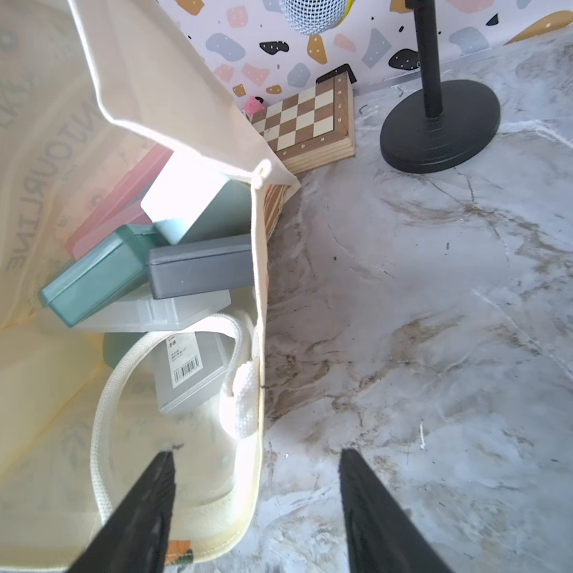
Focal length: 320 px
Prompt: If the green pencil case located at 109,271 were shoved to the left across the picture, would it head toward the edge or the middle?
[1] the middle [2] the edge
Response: 2

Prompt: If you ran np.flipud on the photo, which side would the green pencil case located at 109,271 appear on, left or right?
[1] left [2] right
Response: 1

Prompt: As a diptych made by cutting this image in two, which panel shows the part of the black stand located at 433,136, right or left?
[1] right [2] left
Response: 1

